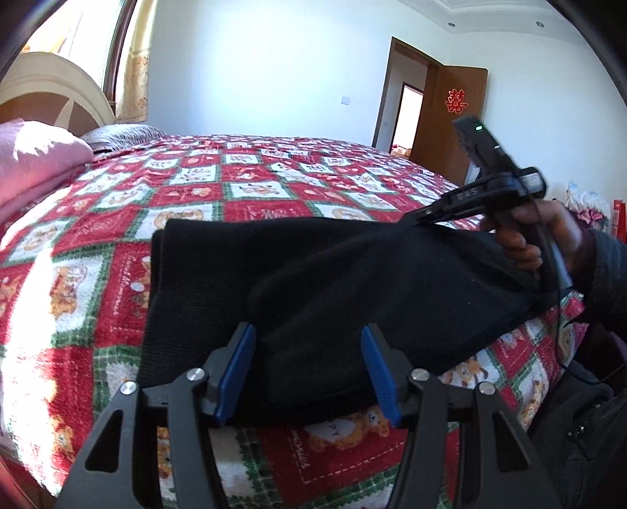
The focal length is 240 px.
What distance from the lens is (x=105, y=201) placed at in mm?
231

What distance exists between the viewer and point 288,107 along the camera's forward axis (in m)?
1.995

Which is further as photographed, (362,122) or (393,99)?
(393,99)

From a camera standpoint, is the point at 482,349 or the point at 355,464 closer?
the point at 355,464

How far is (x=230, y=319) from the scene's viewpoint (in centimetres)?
12.1

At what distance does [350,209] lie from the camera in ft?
1.020

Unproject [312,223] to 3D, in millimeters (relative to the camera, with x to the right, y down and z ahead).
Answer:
(5, -35, 191)

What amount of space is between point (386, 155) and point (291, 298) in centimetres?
129.6

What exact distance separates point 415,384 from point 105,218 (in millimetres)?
304

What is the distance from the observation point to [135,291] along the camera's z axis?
131mm

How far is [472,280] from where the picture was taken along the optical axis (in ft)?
0.634

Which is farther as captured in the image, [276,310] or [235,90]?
[235,90]

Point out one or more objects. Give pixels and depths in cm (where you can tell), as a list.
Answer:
- black pants (313, 285): 15.3 cm
- open brown door (450, 117)

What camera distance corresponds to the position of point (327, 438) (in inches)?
3.90

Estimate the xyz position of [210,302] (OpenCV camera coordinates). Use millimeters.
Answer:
(-52, 19, 123)

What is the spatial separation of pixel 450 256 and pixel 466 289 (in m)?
0.049

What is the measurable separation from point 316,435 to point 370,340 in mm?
58

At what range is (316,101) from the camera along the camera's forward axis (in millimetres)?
2031
